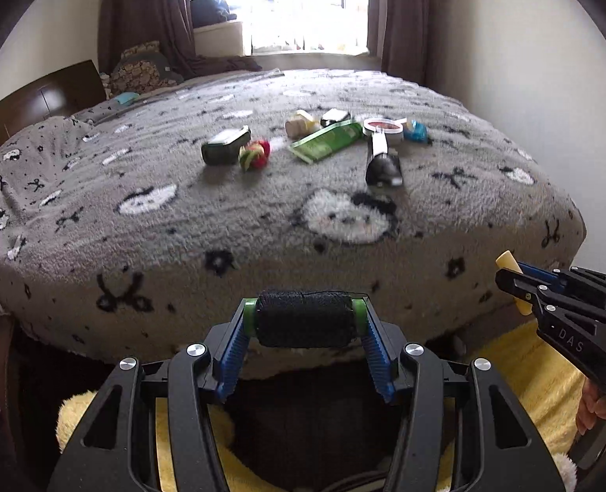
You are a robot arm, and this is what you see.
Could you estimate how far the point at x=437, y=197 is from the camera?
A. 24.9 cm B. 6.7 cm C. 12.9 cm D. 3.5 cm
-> A
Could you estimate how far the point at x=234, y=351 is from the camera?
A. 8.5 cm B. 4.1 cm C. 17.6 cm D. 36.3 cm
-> A
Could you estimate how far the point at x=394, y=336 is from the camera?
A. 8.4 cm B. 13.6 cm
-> A
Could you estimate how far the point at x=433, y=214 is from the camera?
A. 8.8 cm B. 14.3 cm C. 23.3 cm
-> C
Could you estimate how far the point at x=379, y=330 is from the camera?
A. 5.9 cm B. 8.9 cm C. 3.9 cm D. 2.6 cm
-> B
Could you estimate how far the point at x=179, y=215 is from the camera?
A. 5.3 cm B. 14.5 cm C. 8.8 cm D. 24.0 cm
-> D
